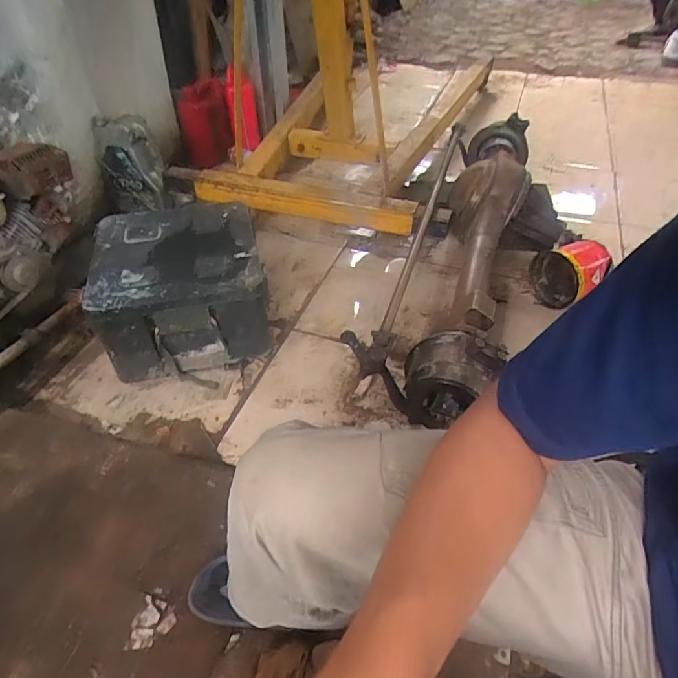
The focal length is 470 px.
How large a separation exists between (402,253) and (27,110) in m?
1.08

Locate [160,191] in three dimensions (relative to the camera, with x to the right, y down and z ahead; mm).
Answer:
(-555, -458, 1468)

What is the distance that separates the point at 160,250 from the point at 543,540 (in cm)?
96.5

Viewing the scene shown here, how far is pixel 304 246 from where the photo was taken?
59.32 inches

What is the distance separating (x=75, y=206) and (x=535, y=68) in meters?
2.11

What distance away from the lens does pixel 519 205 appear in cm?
123.6

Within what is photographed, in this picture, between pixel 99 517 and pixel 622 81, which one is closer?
pixel 99 517

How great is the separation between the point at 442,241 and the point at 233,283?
65.3cm

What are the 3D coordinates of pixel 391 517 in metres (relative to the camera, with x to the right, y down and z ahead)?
(0.037, 0.129, 0.341)

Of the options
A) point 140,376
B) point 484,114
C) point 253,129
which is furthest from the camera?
point 484,114

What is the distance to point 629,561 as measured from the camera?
0.36m

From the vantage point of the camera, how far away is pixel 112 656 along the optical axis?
69.2 centimetres

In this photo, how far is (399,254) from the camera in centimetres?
152.2

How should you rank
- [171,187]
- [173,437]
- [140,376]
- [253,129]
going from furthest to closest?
[253,129] > [171,187] > [140,376] > [173,437]

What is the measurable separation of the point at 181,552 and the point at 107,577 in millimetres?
119

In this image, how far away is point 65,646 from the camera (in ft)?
2.29

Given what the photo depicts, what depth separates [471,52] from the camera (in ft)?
7.54

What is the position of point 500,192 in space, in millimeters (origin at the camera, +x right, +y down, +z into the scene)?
(418, -380, 1226)

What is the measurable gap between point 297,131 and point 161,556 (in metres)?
1.31

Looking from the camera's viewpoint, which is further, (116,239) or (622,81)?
(622,81)

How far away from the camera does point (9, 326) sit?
1030 mm

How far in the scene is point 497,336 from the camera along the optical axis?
1.20 meters
